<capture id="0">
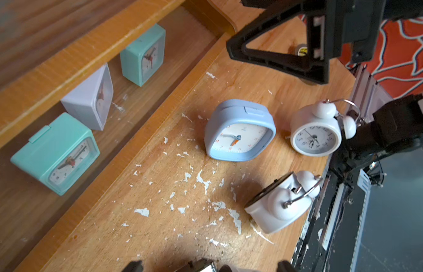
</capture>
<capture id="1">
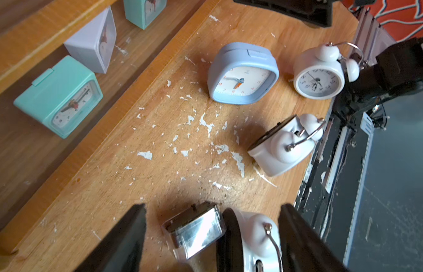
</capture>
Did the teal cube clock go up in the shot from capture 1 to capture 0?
no
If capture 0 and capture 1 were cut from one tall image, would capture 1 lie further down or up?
down
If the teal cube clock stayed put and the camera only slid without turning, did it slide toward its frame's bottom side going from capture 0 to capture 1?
yes
